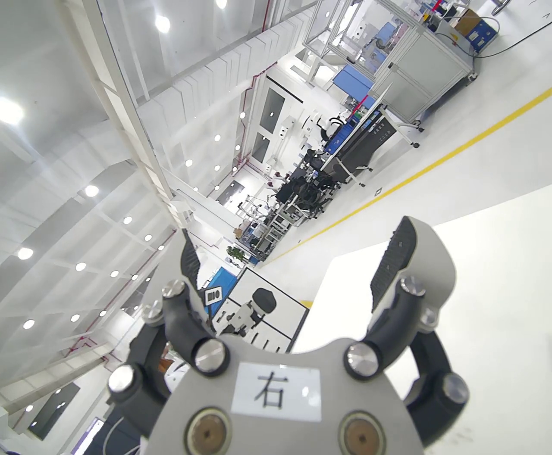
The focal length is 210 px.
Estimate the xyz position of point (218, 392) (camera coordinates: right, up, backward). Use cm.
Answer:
(-1.9, -5.2, -5.8)

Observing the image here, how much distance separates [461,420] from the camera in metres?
0.21

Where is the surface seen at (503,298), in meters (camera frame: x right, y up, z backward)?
(0.294, -0.111, -0.258)

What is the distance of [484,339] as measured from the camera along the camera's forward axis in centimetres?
24.9

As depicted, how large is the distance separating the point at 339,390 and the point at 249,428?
0.03m

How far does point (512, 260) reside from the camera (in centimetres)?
27.5

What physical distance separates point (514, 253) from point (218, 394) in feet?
1.36

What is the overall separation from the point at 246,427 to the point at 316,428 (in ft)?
0.06

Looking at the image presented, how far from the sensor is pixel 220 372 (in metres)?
0.06

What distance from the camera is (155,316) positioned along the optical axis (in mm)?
83

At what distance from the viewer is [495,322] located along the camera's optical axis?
9.84 inches

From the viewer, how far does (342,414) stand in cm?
5.3

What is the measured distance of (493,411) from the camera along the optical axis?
193 mm

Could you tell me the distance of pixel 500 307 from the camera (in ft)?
0.83

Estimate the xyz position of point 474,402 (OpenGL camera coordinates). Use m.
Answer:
(0.223, -0.218, -0.214)
